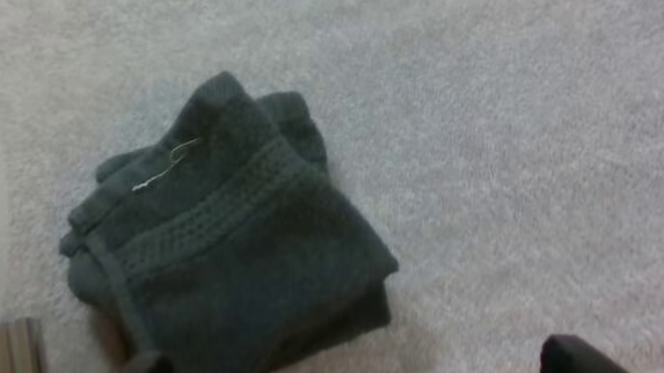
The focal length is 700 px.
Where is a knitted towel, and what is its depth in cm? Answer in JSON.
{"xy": [213, 242], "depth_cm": 38.5}
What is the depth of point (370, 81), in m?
0.437
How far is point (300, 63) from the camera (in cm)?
44.4
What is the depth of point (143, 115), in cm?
44.3
